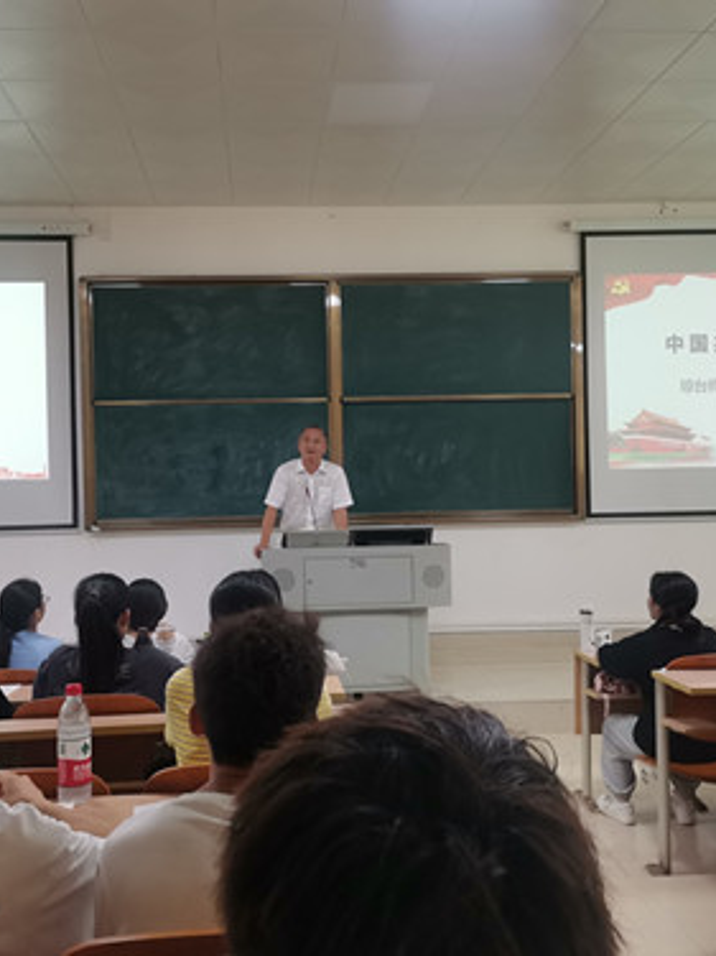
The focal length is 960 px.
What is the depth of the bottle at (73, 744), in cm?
180.0
